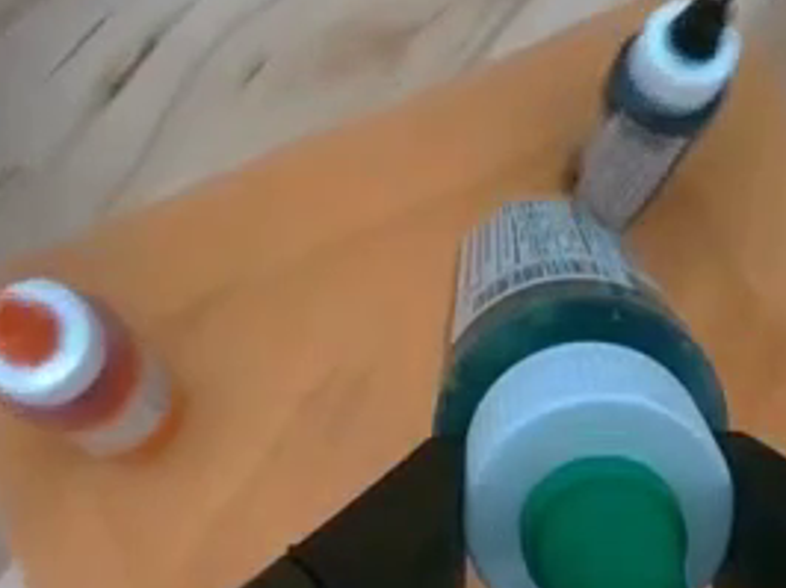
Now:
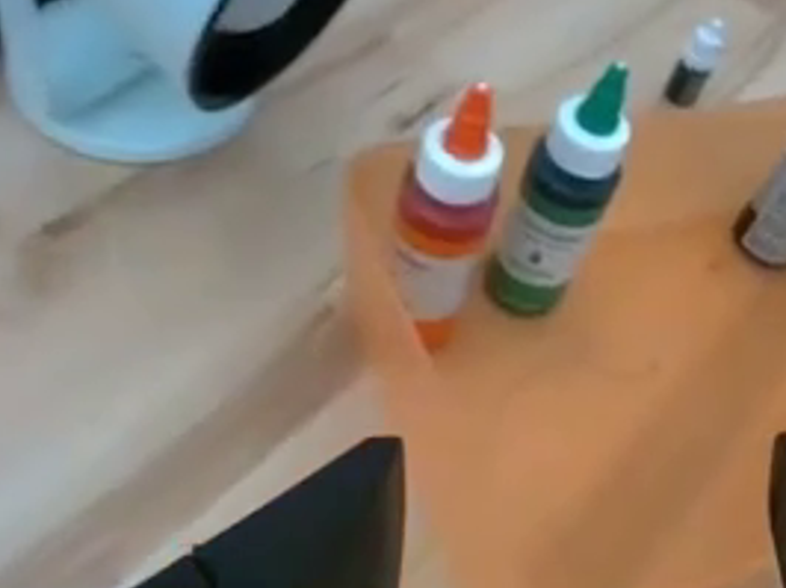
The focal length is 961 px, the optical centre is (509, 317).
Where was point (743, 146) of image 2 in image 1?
[554, 74]
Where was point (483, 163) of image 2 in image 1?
[50, 346]
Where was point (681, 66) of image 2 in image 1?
out of view
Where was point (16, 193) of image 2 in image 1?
out of view
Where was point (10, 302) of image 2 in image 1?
out of view
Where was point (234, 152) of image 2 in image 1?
out of view
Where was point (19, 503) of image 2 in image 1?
out of view
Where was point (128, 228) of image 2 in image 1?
out of view
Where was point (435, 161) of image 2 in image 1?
out of view
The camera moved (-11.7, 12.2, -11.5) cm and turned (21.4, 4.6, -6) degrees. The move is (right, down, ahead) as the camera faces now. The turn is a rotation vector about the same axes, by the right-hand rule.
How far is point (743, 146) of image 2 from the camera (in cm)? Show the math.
In image 1: (554, 74)
Lens distortion: small
With the camera's turn undone = (554, 74) rotated by (-21.4, -4.6, 6) degrees = (482, 440)
Shift in y = 440 - 146 = 294 px
Pixels from centre = 440 - 317 = 123 px
Depth = (focal length * move down - pixels from centre * move ahead) / shift = (961 * 12.2 - 123 * (-11.5)) / 294 = (11724.2 - (-1414.5)) / 294 = 13138.7 / 294 = 44.7 cm
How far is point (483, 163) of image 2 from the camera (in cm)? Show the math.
In image 1: (50, 346)
Lens distortion: small
With the camera's turn undone = (50, 346) rotated by (-21.4, -4.6, 6) degrees = (-111, 676)
Shift in x = -111 - 483 = -594 px
Pixels from centre = -111 - 509 = -620 px
Depth = (focal length * move right - pixels from centre * move ahead) / shift = (961 * (-11.7) - (-620) * (-11.5)) / (-594) = (-11243.7 - 7130) / (-594) = -18373.7 / (-594) = 30.9 cm
